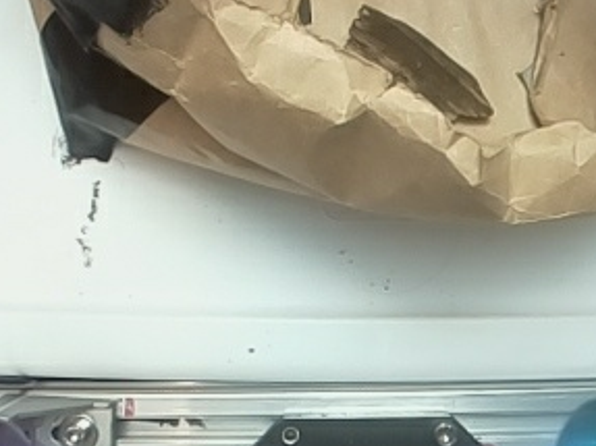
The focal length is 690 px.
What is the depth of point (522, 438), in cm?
28.2
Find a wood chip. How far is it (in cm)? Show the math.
Pixel: (418, 59)
Endpoints: (354, 20), (491, 114)
Size in pixels = sqrt((491 - 354)^2 + (114 - 20)^2) = 166 px
Real size: about 6.9 cm
Distance = focal length * real size / size in pixels = 690 * 6.9 / 166 = 28.7 cm
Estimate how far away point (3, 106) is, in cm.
29.2
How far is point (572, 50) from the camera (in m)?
0.29
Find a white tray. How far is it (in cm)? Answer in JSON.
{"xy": [368, 274], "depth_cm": 28.6}
